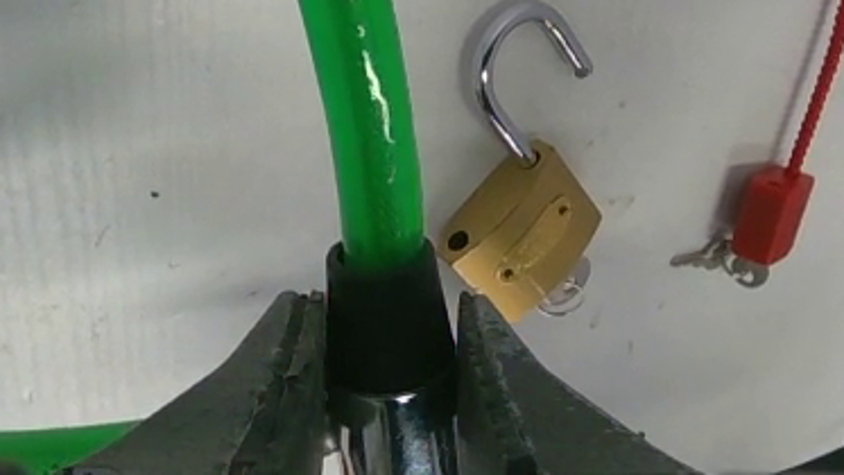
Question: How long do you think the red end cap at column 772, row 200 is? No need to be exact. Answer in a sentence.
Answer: Measured along its longest side, the red end cap at column 772, row 200 is about 4 cm.

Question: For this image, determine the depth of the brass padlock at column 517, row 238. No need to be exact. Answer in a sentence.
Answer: The camera sees the brass padlock at column 517, row 238 at a depth of 27 cm.

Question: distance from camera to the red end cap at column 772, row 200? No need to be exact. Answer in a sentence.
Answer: From the look of it, the red end cap at column 772, row 200 is 33 cm from the camera.

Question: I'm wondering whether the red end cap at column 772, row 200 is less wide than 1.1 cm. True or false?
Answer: False.

